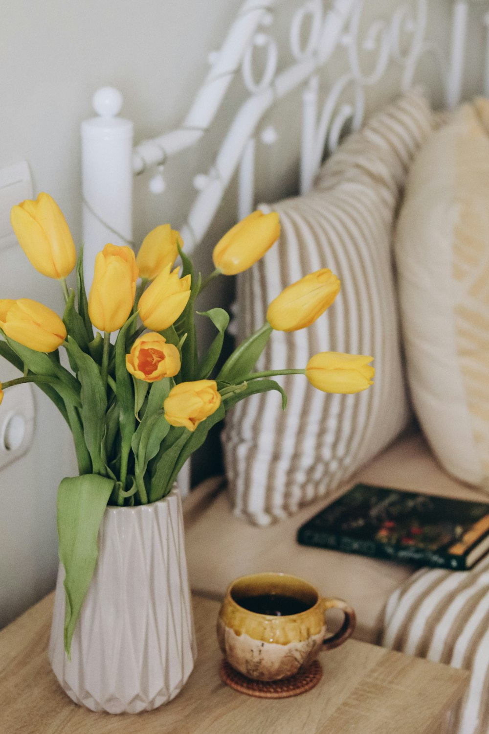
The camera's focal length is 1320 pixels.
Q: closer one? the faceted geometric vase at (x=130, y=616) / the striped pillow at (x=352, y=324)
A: faceted geometric vase
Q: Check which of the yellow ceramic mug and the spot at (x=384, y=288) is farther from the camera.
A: spot at (x=384, y=288)
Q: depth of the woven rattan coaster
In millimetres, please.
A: 1230
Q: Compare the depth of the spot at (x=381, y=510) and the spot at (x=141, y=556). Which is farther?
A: spot at (x=381, y=510)
